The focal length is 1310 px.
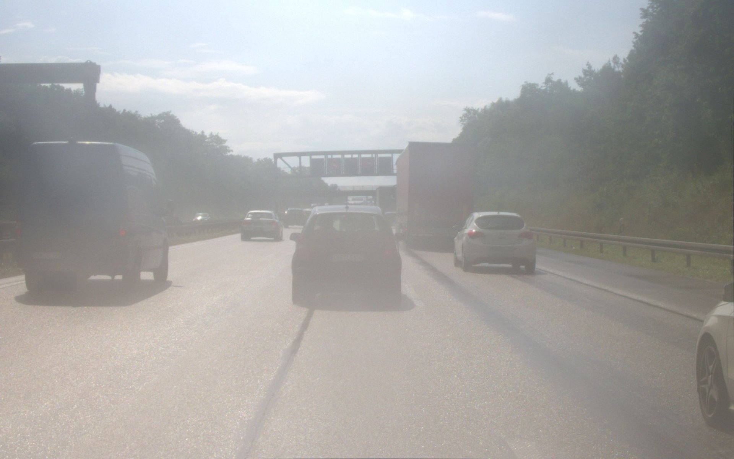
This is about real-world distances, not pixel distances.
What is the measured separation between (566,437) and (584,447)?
185 millimetres

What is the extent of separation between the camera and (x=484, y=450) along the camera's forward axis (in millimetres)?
8347

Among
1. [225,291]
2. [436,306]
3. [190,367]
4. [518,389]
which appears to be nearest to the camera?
[518,389]

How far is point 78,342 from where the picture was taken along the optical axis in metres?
14.8

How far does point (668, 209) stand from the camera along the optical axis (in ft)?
170

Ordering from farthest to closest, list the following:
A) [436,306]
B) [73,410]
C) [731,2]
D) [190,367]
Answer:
[731,2]
[436,306]
[190,367]
[73,410]

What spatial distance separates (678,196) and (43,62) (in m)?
25.1

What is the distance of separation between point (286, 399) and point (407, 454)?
2588 millimetres

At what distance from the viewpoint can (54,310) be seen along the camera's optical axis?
19093 mm

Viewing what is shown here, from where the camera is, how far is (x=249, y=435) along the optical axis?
352 inches

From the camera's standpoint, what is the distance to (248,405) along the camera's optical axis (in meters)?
10.2

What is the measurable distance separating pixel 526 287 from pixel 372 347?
11.6m

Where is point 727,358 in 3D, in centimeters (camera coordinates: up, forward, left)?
(-88, 868, -240)

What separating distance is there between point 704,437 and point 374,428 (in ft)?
7.36

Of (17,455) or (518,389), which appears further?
(518,389)

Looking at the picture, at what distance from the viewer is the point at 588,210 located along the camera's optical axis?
2814 inches

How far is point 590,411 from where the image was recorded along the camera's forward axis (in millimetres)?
10069

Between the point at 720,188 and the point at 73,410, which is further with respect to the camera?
the point at 720,188

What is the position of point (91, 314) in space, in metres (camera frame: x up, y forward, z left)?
(-1.27, 18.54, 3.86)

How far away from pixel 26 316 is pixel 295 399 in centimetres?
865

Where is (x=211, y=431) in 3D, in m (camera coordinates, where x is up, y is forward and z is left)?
(-1.42, 9.06, 1.06)

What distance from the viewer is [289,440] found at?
28.1 ft

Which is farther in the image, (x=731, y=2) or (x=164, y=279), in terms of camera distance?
(x=731, y=2)
